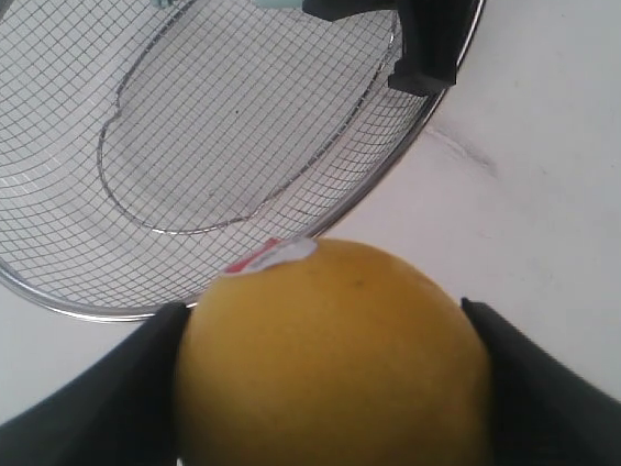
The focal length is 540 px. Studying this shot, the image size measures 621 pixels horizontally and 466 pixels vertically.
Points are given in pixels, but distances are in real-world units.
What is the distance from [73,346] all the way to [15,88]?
0.465 feet

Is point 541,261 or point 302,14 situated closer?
point 541,261

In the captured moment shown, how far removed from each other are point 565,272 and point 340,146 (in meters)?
0.137

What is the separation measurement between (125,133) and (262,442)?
273mm

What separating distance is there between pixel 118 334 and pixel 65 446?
0.786ft

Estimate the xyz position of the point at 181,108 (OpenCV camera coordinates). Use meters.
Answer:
(-0.077, -0.075, 0.321)

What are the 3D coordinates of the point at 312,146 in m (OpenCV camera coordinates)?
(0.001, -0.050, 0.309)

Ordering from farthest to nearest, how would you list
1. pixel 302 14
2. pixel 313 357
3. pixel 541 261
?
1. pixel 302 14
2. pixel 541 261
3. pixel 313 357

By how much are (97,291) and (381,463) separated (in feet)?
0.717

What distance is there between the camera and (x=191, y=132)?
0.318m

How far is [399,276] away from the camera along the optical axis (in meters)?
0.096

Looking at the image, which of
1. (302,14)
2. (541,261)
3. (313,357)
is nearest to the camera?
(313,357)

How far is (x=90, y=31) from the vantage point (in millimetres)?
313

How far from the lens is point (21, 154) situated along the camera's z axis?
0.993 feet

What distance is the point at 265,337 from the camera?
0.288ft

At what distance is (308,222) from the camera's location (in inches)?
10.52

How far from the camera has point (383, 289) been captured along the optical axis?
0.092 metres

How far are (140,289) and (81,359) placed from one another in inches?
1.79

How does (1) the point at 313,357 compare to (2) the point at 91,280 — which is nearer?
(1) the point at 313,357

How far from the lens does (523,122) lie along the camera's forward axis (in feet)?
1.001

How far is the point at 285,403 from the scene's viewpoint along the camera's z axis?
0.083m

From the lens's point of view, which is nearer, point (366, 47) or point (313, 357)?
point (313, 357)

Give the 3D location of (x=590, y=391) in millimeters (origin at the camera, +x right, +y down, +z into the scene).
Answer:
(42, 24, 83)
